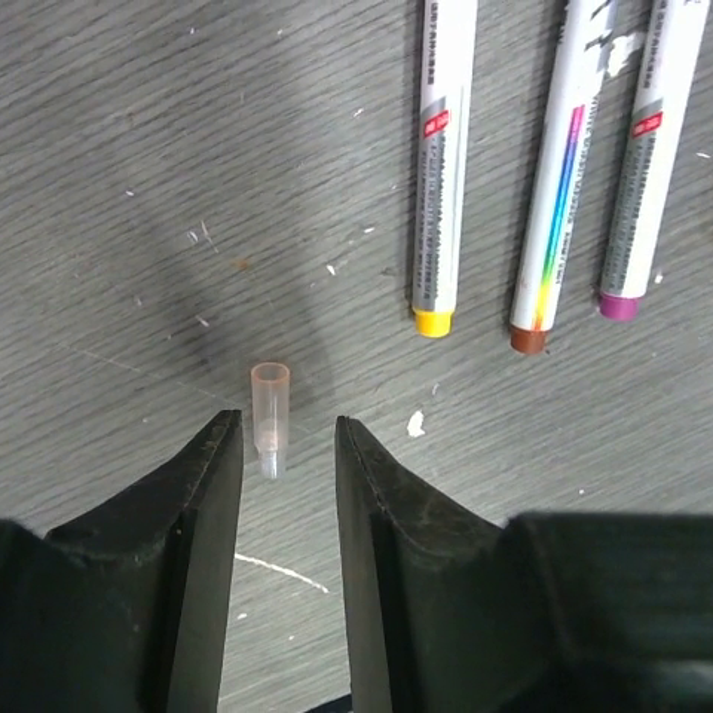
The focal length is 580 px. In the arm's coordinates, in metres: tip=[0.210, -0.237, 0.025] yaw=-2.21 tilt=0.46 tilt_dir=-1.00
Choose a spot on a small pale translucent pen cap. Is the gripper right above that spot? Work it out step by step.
Small pale translucent pen cap: at (269, 378)
Going straight down, the gripper lands at: (280, 405)
Gap right in the image: about -0.002 m
Gap up in the image: about 0.007 m
Image right, in the arm's axes = (cos(yaw), sin(yaw)) = (cos(-2.21), sin(-2.21)) = (-0.597, -0.803)
Image up, in the arm's axes = (-sin(yaw), cos(yaw)) = (0.803, -0.597)
Move = gap right * image right + gap up * image up = -0.002 * (-0.597, -0.803) + 0.007 * (0.803, -0.597) = (0.007, -0.003) m
New position = tip + move = (0.210, -0.237) + (0.007, -0.003) = (0.217, -0.240) m
Distance to move = sqrt(0.007^2 + (-0.003)^2) = 0.008 m
Lined up (within 0.02 m)? 0.008 < 0.02, so yes
